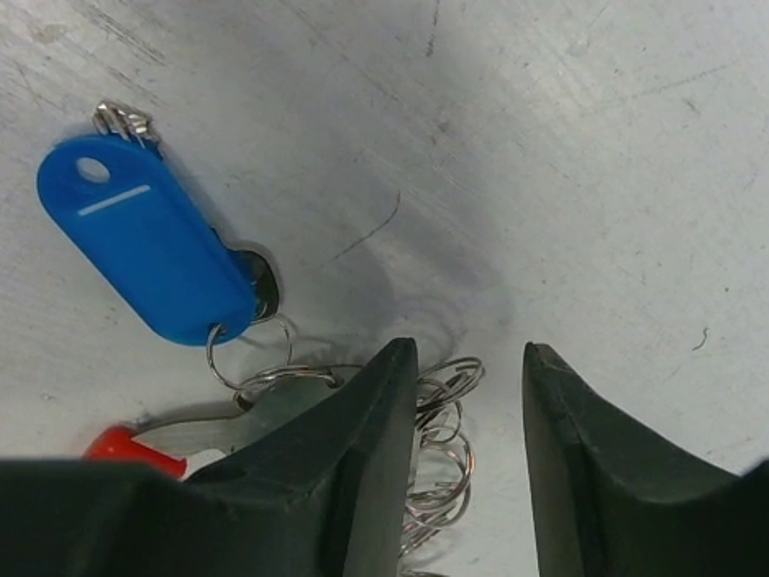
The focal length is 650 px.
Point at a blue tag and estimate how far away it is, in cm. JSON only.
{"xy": [150, 254], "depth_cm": 11.9}
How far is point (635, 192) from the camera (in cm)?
15.6
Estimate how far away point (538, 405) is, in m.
0.111
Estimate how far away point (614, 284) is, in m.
0.172
